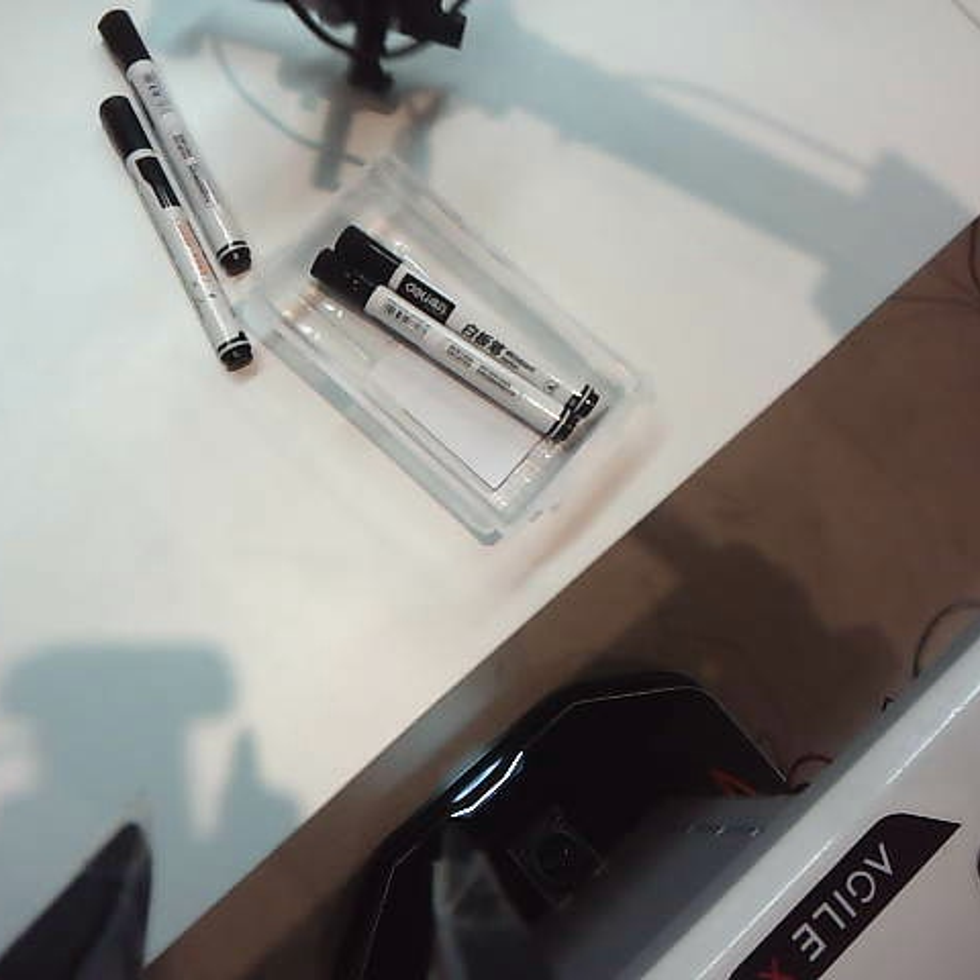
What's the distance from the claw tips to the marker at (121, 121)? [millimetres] 425 mm
